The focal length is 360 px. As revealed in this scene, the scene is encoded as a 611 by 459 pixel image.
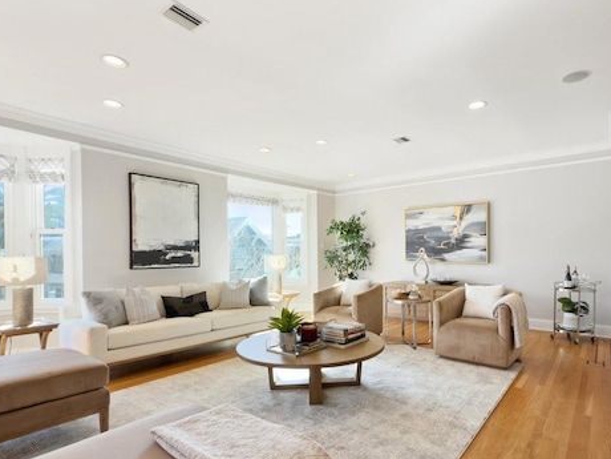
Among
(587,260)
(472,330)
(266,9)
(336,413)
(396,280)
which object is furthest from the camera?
(396,280)

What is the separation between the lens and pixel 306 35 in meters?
2.41

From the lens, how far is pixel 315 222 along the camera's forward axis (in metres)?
7.22

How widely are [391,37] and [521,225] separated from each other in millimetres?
4001

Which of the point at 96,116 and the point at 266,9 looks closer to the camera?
the point at 266,9

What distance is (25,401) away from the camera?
2.25m

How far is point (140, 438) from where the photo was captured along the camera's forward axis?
148cm

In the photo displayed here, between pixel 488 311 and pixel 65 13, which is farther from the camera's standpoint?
pixel 488 311

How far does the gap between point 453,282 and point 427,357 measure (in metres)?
2.01

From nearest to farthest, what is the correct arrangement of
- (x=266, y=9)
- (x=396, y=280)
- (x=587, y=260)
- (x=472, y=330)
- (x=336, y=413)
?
(x=266, y=9) < (x=336, y=413) < (x=472, y=330) < (x=587, y=260) < (x=396, y=280)

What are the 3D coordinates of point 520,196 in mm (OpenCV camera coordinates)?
(3271, -501, 5086)

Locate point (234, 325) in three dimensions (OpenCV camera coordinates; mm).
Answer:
(-874, 1233, 4634)

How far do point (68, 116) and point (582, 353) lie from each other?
6157mm

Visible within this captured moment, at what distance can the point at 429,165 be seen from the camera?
5.78 metres

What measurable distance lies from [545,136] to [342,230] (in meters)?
3.72

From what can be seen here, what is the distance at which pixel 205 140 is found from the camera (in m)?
4.75

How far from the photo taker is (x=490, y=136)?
13.9 ft

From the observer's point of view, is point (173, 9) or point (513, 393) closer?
point (173, 9)

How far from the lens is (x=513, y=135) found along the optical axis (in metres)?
4.18

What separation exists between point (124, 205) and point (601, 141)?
6137 mm

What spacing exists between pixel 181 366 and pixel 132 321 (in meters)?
0.72

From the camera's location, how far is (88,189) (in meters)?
4.49

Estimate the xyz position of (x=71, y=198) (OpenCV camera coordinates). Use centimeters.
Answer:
(-272, -34, 462)
